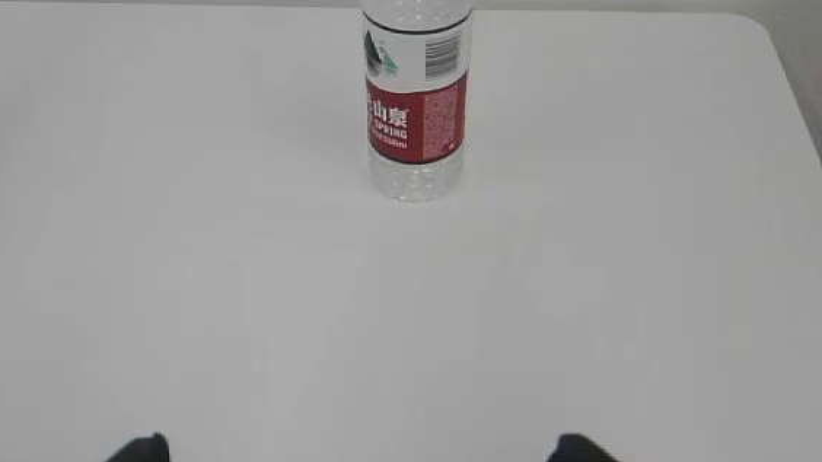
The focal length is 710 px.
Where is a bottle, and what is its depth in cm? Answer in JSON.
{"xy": [416, 26], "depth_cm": 37.8}
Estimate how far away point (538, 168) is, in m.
0.488
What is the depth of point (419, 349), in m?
0.399
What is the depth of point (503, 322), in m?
0.408
